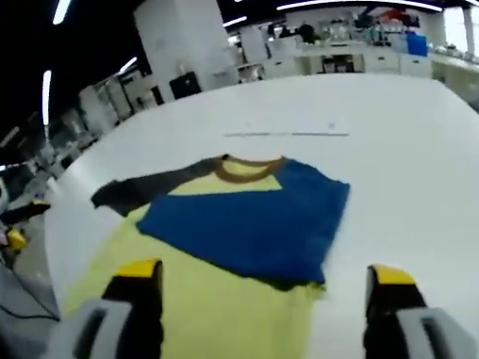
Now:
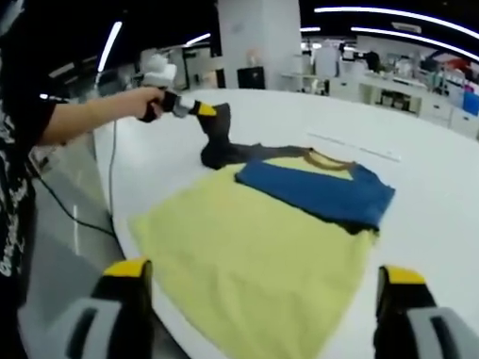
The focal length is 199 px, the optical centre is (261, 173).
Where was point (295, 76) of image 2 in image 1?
[228, 71]
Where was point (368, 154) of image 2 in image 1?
[303, 137]
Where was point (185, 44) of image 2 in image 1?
[119, 72]
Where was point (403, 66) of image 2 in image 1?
[337, 30]
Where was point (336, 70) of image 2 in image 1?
[266, 52]
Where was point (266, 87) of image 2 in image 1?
[202, 90]
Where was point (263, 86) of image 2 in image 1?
[199, 90]
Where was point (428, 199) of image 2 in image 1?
[403, 183]
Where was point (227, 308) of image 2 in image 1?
out of view
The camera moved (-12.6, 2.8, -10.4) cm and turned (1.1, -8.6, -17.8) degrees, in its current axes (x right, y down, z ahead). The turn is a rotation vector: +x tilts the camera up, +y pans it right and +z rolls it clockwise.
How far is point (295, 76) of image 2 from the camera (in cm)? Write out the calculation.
Match in image 1: (228, 71)
Lens distortion: too large to triangulate
Estimated depth: about 250.3 cm
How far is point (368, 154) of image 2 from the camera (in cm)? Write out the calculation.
Match in image 1: (303, 137)
Lens distortion: too large to triangulate
Estimated depth: about 46.9 cm
